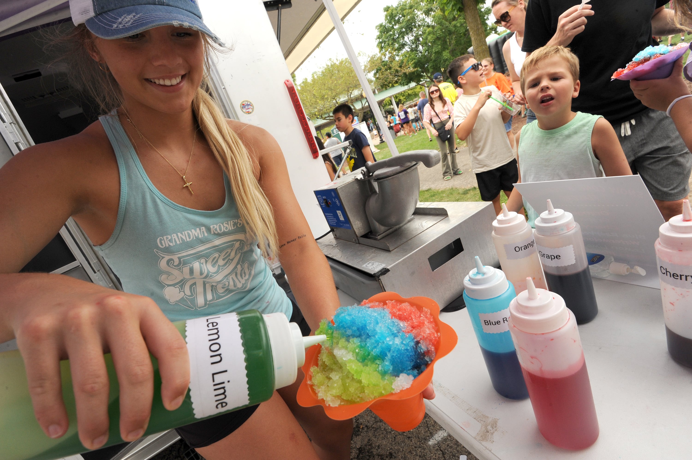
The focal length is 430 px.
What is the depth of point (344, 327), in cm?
61.2
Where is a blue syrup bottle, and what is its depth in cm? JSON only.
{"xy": [494, 328], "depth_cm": 66.7}
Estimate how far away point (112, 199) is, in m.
0.77
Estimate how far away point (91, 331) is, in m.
0.40
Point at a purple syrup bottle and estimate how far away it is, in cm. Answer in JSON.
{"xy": [565, 262], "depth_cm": 76.5}
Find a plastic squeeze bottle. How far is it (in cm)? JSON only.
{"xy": [553, 368], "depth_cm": 55.1}
